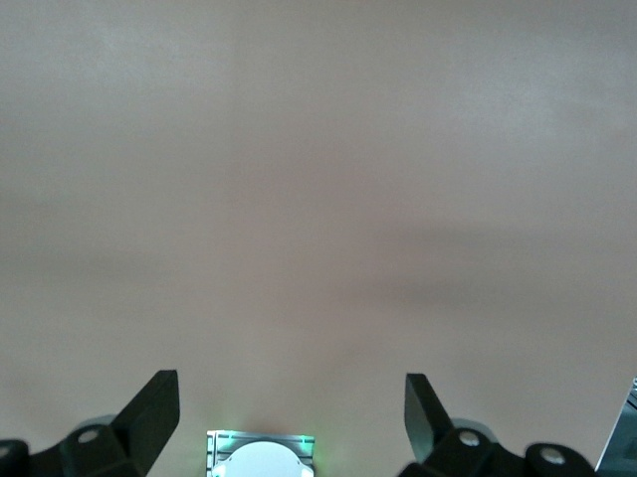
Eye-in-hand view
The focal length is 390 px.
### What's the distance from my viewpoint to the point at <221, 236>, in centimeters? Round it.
59 centimeters

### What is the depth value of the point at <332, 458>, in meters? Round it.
0.73 meters

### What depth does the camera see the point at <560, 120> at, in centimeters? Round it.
56 centimeters

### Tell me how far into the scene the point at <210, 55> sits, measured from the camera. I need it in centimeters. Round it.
52 centimeters

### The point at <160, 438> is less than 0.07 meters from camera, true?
no

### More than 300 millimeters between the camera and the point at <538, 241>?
yes

